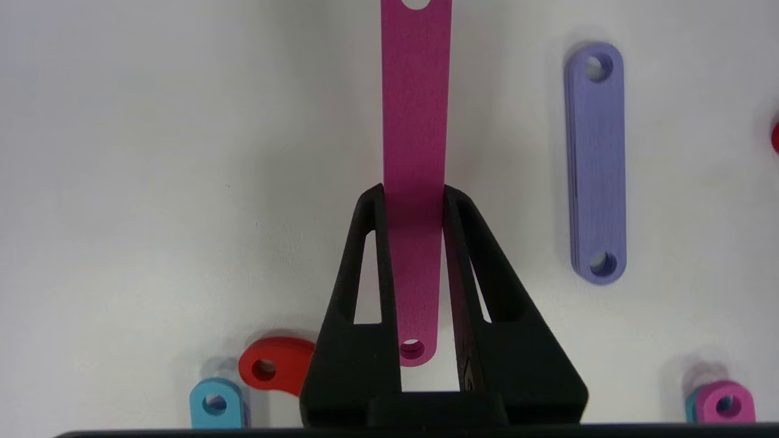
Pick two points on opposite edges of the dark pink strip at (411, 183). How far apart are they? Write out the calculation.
Real span ≈ 1.8 cm
Edge pixels: (383, 183), (444, 183)
Apparent span = 444 - 383 = 61 px
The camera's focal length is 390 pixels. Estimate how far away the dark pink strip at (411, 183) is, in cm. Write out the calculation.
Depth = focal length * real span / apparent span = 390 * 1.8 / 61 = 11.5 cm
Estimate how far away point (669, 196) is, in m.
0.151
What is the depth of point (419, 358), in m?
0.136
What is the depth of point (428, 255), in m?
0.123
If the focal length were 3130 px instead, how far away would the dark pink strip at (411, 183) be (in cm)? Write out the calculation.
Depth = focal length * real span / apparent span = 3130 * 1.8 / 61 = 92.4 cm
